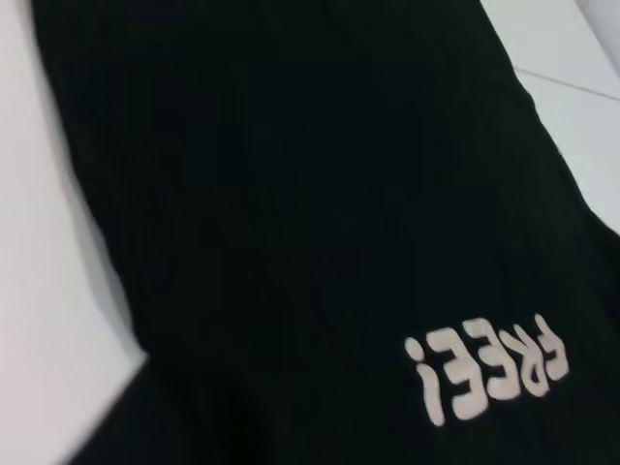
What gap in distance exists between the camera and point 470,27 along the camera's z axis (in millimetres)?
649

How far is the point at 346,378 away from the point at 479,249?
191 millimetres

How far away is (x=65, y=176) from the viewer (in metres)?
0.273

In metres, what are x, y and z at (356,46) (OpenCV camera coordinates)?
(0.043, -0.155, 0.484)

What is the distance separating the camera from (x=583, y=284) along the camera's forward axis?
0.526 metres

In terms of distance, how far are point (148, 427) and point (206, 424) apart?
0.025 m

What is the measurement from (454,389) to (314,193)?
149 mm

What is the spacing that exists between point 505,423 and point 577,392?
0.099m

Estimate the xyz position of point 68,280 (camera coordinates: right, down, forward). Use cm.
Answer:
(-9.9, 1.9, 25.1)

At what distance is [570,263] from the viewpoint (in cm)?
53.2

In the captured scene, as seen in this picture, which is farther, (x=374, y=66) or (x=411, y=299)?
(x=374, y=66)

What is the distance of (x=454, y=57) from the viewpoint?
591mm

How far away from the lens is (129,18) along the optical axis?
1.120 ft

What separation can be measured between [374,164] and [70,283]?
23.9cm

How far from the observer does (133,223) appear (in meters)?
0.279

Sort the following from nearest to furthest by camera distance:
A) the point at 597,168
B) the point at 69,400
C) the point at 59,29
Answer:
1. the point at 69,400
2. the point at 59,29
3. the point at 597,168

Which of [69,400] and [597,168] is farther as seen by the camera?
[597,168]

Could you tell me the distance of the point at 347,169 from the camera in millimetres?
402

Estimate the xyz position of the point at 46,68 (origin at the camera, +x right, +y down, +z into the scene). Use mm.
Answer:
(-126, -82, 293)

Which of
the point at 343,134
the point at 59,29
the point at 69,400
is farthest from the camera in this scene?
the point at 343,134

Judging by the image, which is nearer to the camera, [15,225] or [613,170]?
[15,225]

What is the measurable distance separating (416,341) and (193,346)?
0.154 meters

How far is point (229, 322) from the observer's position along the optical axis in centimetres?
28.5
